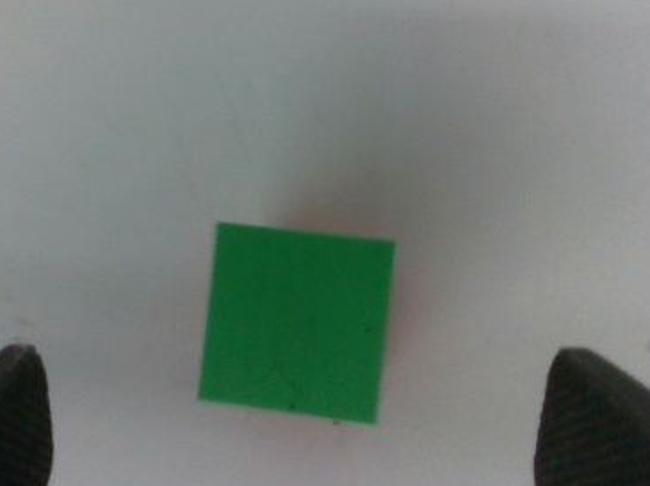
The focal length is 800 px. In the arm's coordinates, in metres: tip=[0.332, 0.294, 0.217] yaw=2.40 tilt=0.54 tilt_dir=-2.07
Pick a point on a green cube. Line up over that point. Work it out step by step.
Green cube: at (301, 282)
Where the gripper would land: (326, 380)
Offset right in the picture ≈ -0.007 m
Offset up in the picture ≈ 0.026 m
Picture right, in the arm's axes = (cos(yaw), sin(yaw)) = (cos(2.40), sin(2.40)) = (-0.737, 0.675)
Picture up, in the arm's axes = (-sin(yaw), cos(yaw)) = (-0.675, -0.737)
Move = offset right × picture right + offset up × picture up = -0.007 × (-0.737, 0.675) + 0.026 × (-0.675, -0.737) = (-0.012, -0.024) m
Goal = tip + move = (0.332, 0.294) + (-0.012, -0.024) = (0.320, 0.270) m
Distance to move = √((-0.012)² + (-0.024)²) = 0.027 m
Lined up to begin with (within 0.02 m)? 0.027 ≥ 0.02, so no
